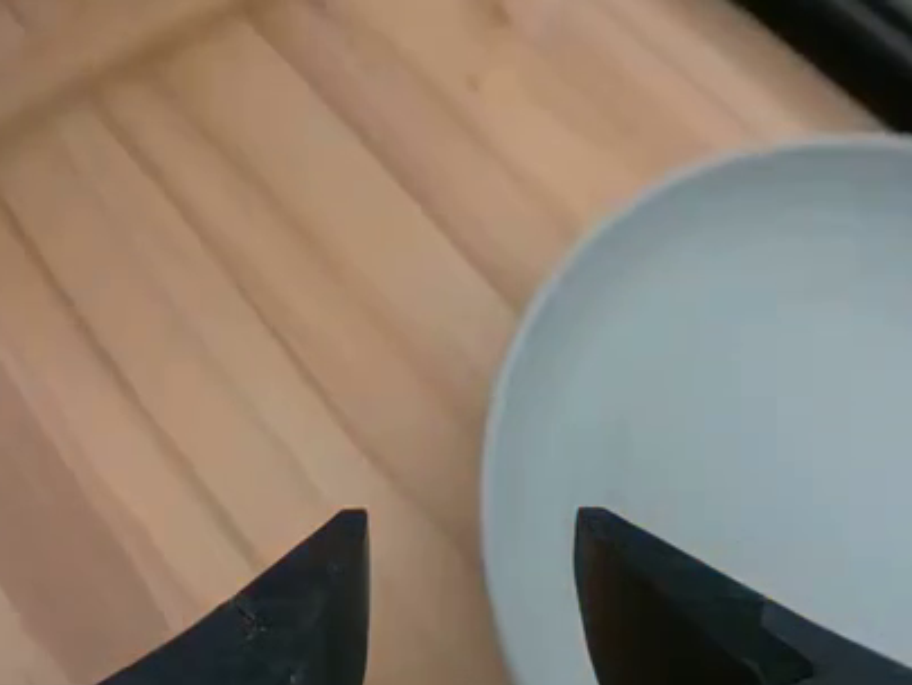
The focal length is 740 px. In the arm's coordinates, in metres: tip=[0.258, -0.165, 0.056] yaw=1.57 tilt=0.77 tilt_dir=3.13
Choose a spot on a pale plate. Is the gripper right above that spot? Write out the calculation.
Pale plate: pixel (818, 379)
Going straight down, the gripper lands at: (453, 607)
Gap right in the picture ≈ 0.100 m
Gap up in the picture ≈ 0.060 m
Picture right, in the arm's axes = (cos(yaw), sin(yaw)) = (cos(1.57), sin(1.57)) = (0.001, 1.000)
Picture up, in the arm's axes = (-sin(yaw), cos(yaw)) = (-1.000, 0.001)
Move = gap right · picture right + gap up · picture up = 0.100 · (0.001, 1.000) + 0.060 · (-1.000, 0.001) = (-0.060, 0.100) m
Goal = tip + move = (0.258, -0.165) + (-0.060, 0.100) = (0.198, -0.065) m
Length of the move = √((-0.060)² + 0.100²) = 0.117 m
Lined up (within 0.02 m)? 0.117 ≥ 0.02, so no
